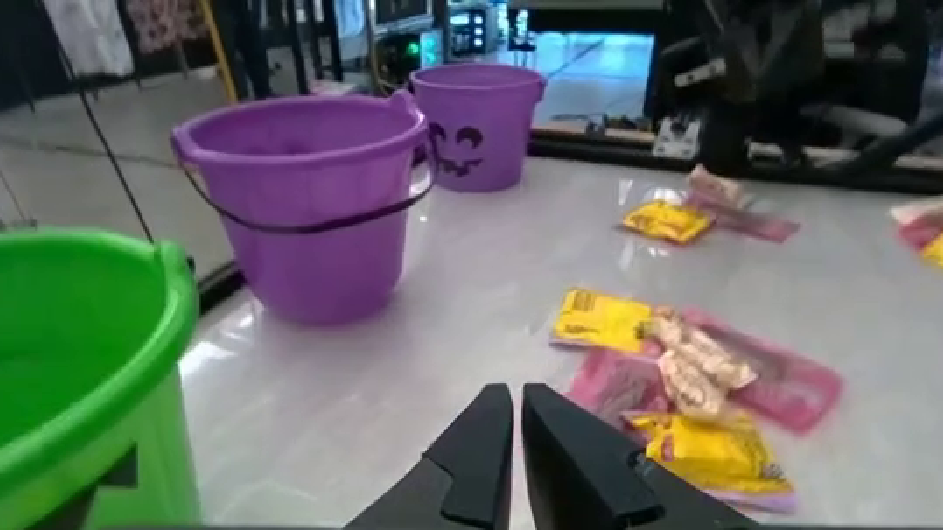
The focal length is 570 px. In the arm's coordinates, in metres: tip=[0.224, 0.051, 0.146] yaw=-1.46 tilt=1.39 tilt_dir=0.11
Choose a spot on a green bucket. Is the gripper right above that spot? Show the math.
Green bucket: pixel (23, 385)
Going straight down, the gripper lands: below the image
Offset right in the image ≈ -0.211 m
Offset up in the image ≈ 0.118 m
Image right, in the arm's axes = (cos(yaw), sin(yaw)) = (cos(-1.46), sin(-1.46)) = (0.111, -0.994)
Image up, in the arm's axes = (-sin(yaw), cos(yaw)) = (0.994, 0.111)
Move = offset right × image right + offset up × image up = -0.211 × (0.111, -0.994) + 0.118 × (0.994, 0.111) = (0.094, 0.223) m
Target = tip + move = (0.224, 0.051) + (0.094, 0.223) = (0.318, 0.274) m
Length of the move = √(0.094² + 0.223²) = 0.242 m
Lined up (within 0.02 m)? 0.242 ≥ 0.02, so no
